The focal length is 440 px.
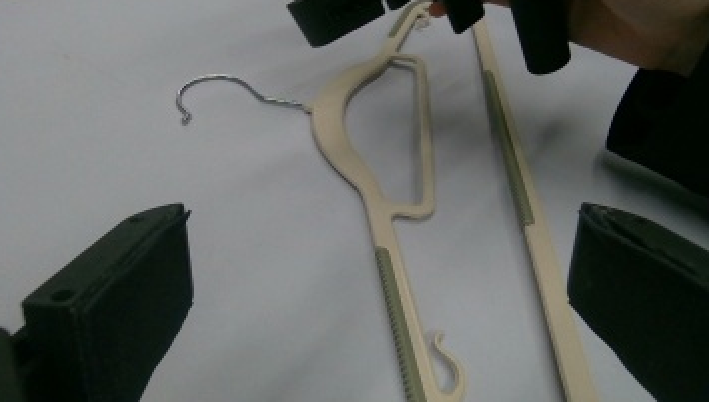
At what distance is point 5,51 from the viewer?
0.850 ft

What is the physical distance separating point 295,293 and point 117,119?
5.77 inches

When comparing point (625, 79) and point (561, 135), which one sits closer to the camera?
point (561, 135)

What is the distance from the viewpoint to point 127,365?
68 millimetres

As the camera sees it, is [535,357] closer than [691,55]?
Yes

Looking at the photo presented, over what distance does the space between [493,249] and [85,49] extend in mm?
279

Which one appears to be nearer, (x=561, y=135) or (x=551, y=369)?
(x=551, y=369)

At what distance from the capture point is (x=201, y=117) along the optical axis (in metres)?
0.247

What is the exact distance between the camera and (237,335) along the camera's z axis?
0.165 metres

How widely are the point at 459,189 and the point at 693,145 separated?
120mm

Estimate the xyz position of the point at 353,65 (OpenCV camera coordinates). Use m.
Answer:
(-0.001, -0.097, 0.310)

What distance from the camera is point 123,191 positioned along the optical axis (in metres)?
0.202

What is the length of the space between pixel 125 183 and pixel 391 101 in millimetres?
168

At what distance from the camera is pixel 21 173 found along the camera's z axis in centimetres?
19.9

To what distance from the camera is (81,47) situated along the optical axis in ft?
0.903

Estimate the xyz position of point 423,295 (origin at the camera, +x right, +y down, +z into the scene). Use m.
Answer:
(0.030, 0.041, 0.192)

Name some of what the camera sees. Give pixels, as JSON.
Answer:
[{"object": "hanger", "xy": [381, 199]}]

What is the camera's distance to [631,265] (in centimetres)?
7.9
